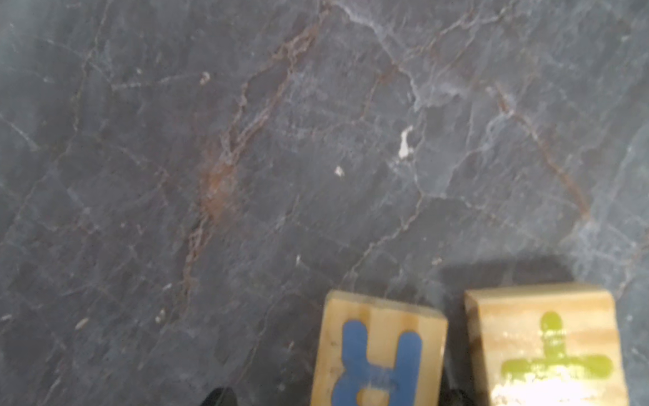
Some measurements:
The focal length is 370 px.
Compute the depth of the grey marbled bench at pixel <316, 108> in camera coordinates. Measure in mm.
109 millimetres
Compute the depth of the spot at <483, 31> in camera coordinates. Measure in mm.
105 millimetres
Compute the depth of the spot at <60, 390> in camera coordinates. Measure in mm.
111 millimetres
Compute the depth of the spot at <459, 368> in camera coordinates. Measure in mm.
98 millimetres
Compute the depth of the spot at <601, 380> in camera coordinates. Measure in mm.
81 millimetres
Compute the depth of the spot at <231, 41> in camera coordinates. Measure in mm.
114 millimetres
